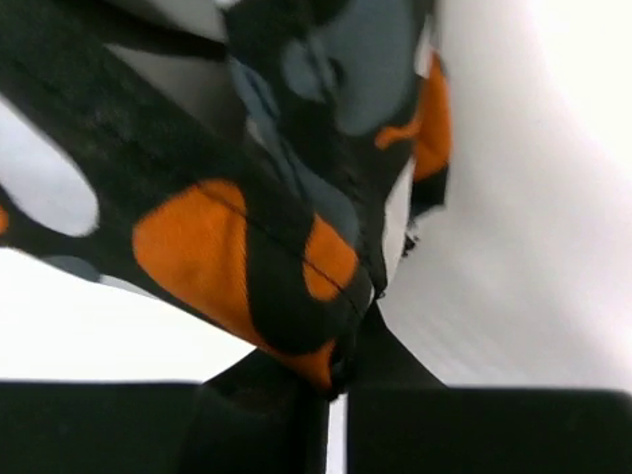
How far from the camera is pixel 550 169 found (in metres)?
0.157

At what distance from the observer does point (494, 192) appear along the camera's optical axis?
0.523ft

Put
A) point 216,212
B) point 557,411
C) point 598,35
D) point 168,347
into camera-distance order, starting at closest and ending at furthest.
point 557,411
point 216,212
point 598,35
point 168,347

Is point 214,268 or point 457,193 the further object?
point 457,193

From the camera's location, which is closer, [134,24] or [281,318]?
[281,318]

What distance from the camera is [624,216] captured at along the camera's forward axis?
15.9 cm

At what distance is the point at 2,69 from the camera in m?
0.078

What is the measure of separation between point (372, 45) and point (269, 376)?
6.8 centimetres

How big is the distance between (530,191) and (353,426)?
0.143 meters

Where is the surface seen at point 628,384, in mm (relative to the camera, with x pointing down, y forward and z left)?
(50, 172, -107)

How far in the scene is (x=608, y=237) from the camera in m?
0.161

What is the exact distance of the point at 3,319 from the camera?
0.177 m

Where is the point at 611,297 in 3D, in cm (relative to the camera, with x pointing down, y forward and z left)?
(2.0, 16.5, -9.6)

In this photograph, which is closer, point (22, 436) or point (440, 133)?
point (22, 436)

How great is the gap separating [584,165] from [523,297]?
46 mm

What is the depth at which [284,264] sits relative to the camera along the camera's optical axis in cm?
8.5

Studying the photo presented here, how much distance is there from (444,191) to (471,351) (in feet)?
0.183

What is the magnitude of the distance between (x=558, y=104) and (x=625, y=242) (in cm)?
5.0

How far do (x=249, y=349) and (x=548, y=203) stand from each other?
106 millimetres

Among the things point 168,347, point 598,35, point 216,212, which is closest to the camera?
point 216,212

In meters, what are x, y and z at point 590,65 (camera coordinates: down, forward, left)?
(-0.051, 0.149, -0.082)

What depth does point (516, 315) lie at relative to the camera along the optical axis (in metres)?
0.168

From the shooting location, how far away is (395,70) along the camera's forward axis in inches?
4.36
